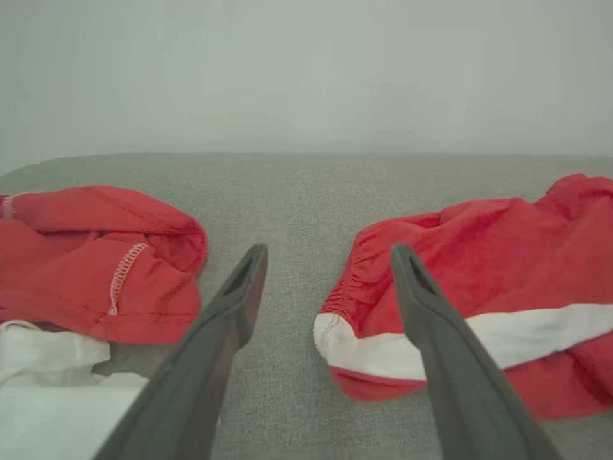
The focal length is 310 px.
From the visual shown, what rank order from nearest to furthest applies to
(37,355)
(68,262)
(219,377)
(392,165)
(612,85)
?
(219,377)
(37,355)
(68,262)
(392,165)
(612,85)

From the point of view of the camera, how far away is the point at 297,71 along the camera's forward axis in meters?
0.454

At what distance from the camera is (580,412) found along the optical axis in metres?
0.163

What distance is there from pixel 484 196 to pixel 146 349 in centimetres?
32.1

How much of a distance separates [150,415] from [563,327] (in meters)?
0.196

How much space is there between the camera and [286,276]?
0.229m

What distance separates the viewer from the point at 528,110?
52.5cm

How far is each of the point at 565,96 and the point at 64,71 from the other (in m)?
0.801

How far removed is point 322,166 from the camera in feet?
1.135

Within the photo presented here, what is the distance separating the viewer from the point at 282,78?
460 millimetres

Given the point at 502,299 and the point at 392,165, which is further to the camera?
the point at 392,165

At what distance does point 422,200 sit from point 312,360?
19.0 cm

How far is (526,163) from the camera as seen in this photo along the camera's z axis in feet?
1.238

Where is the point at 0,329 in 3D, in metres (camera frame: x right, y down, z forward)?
(-0.150, 0.049, 0.155)

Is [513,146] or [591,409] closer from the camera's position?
[591,409]

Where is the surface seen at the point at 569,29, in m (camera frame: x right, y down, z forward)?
(0.408, -0.312, 0.432)

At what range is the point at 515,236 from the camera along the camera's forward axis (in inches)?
7.79

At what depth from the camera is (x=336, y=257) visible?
0.794 feet

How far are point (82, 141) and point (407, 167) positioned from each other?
0.501 m

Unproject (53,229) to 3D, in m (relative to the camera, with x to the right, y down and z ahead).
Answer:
(-0.182, 0.000, 0.229)

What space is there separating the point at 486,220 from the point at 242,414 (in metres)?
0.188

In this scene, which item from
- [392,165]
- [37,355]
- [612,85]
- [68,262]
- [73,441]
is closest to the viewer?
[73,441]

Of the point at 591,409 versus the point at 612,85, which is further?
the point at 612,85
